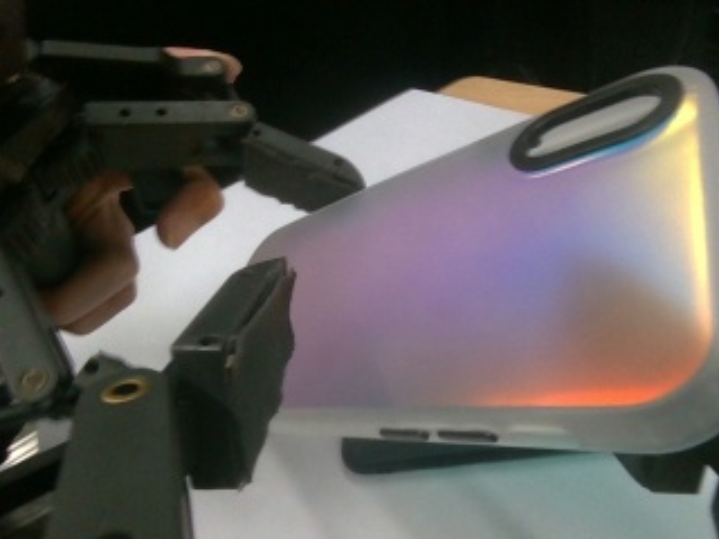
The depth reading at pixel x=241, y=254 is 43.3 centimetres.
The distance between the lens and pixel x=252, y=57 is 106.3 centimetres.
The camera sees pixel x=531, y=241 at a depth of 7.0 centimetres.
